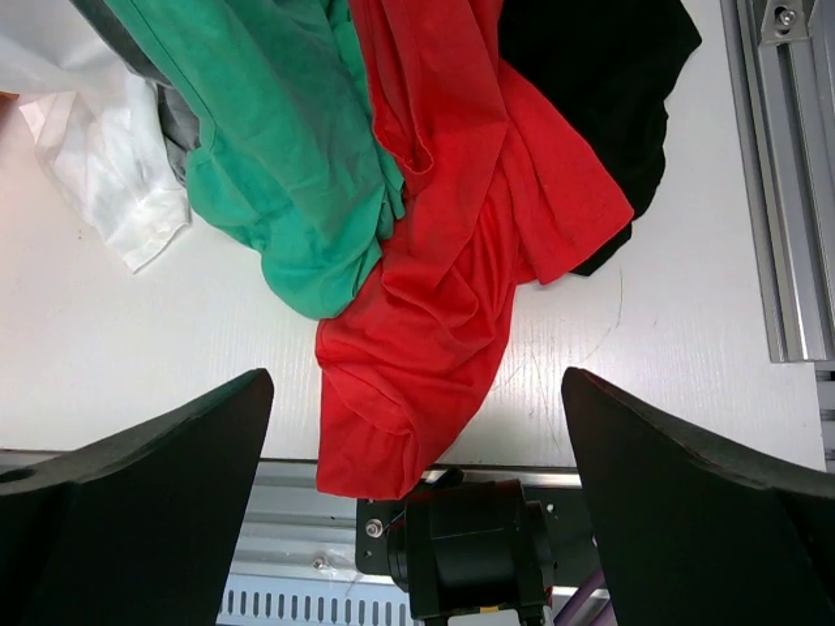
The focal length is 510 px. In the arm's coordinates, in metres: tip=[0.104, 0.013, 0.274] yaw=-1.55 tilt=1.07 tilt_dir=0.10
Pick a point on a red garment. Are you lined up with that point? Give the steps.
Red garment: pixel (505, 214)
Going straight down, the gripper lands at: (462, 399)
Offset right in the picture ≈ 0.036 m
Offset up in the picture ≈ 0.133 m
Picture right, in the arm's axes = (cos(yaw), sin(yaw)) = (cos(-1.55), sin(-1.55)) = (0.021, -1.000)
Picture up, in the arm's axes = (-sin(yaw), cos(yaw)) = (1.000, 0.021)
Move = offset right · picture right + offset up · picture up = 0.036 · (0.021, -1.000) + 0.133 · (1.000, 0.021) = (0.134, -0.033) m
Target = tip + move = (0.104, 0.013) + (0.134, -0.033) = (0.238, -0.020) m
Distance to move = √(0.134² + (-0.033)²) = 0.138 m
Lined up (within 0.02 m)? 0.138 ≥ 0.02, so no
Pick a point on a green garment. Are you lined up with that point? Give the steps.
Green garment: pixel (288, 172)
Going straight down, the gripper lands at: (462, 399)
Offset right in the picture ≈ -0.094 m
Offset up in the picture ≈ 0.131 m
Picture right, in the arm's axes = (cos(yaw), sin(yaw)) = (cos(-1.55), sin(-1.55)) = (0.021, -1.000)
Picture up, in the arm's axes = (-sin(yaw), cos(yaw)) = (1.000, 0.021)
Move = offset right · picture right + offset up · picture up = -0.094 · (0.021, -1.000) + 0.131 · (1.000, 0.021) = (0.129, 0.097) m
Target = tip + move = (0.104, 0.013) + (0.129, 0.097) = (0.233, 0.110) m
Distance to move = √(0.129² + 0.097²) = 0.161 m
Lined up (within 0.02 m)? 0.161 ≥ 0.02, so no
